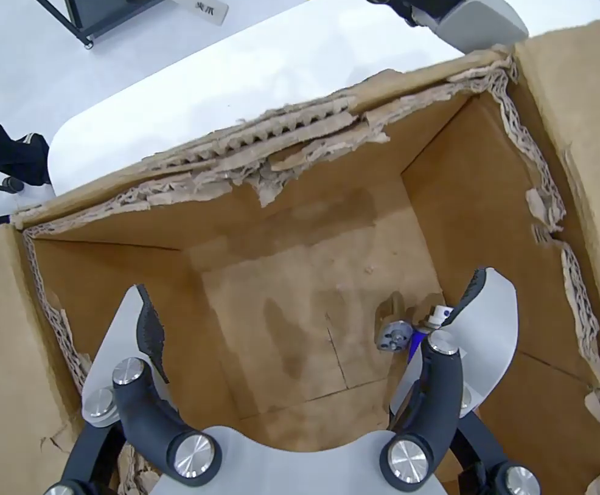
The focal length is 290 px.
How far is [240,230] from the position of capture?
27.3 centimetres

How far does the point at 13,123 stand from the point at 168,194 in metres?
1.474

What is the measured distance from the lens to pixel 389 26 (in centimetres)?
28.1

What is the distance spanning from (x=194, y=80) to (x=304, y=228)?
181 mm

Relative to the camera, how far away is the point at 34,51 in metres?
1.105

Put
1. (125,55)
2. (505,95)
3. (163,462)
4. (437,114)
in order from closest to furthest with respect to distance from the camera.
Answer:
(163,462), (505,95), (437,114), (125,55)

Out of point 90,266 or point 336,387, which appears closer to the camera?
point 90,266

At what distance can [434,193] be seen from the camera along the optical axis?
0.706 feet

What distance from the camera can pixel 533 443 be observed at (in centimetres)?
17.4

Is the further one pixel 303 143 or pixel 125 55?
pixel 125 55

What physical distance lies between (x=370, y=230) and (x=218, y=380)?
194mm

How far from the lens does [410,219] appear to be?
0.266 m

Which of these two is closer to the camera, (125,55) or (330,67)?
(330,67)

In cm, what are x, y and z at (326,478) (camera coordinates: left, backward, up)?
(-0.5, -5.8, -4.9)

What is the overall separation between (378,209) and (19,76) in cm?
156.1

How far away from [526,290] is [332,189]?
0.505ft

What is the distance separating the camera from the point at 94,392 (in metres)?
0.076

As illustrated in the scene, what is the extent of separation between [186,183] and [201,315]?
169 mm

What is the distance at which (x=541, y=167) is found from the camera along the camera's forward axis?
0.113m

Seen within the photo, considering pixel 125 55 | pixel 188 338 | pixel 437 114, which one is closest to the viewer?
pixel 437 114

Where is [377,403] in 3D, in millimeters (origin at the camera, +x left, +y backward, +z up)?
(-69, -264, -147)

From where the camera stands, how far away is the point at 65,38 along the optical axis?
1095mm

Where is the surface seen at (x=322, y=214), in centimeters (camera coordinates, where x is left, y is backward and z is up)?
(-1.6, -27.2, 2.9)
